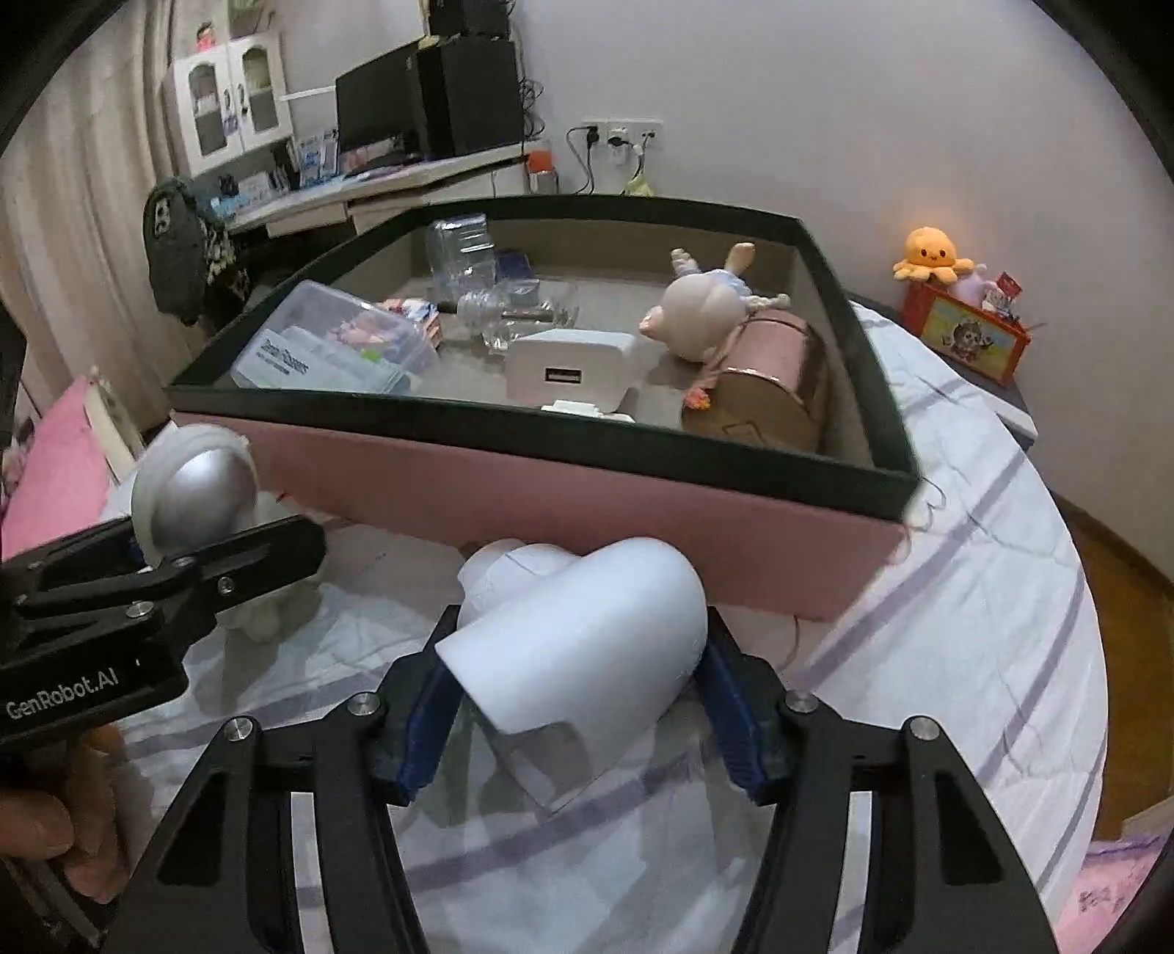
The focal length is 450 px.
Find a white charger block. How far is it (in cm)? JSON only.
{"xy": [580, 365], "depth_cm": 14.3}
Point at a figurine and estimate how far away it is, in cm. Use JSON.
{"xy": [703, 306], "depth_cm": 17.1}
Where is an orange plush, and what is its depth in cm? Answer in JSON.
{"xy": [923, 246], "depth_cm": 67.9}
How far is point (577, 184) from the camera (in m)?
1.136
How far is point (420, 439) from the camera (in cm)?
10.7
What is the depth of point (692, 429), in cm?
14.4
